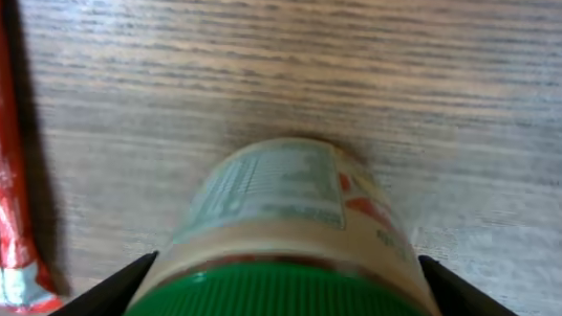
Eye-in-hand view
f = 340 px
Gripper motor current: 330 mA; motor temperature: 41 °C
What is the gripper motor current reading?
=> 330 mA
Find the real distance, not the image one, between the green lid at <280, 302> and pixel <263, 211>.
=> 22 millimetres
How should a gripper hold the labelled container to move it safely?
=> Gently by its sides, kept upright
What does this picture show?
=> A close view from above of a labelled container with a green top between dark gripper fingers, on a wood-grain surface with a shiny red item at the left edge.
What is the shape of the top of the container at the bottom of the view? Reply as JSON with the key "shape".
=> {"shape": "round"}
